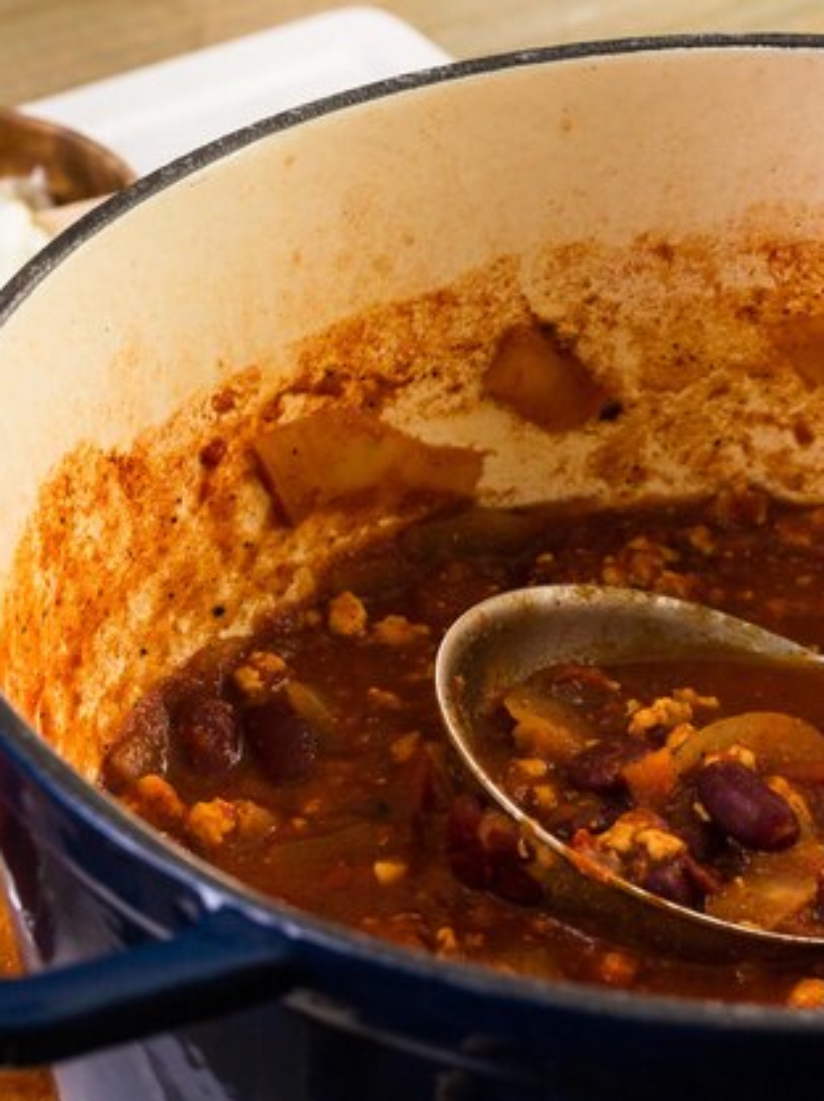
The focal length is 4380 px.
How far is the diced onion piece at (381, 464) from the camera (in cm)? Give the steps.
Endpoints: (264, 481), (482, 454)
Real size ≈ 3.3 cm
Apparent size = sqrt((482 - 264)^2 + (481 - 454)^2) = 220 px
Depth = focal length * real size / apparent size = 4380 * 3.3 / 220 = 65.7 cm
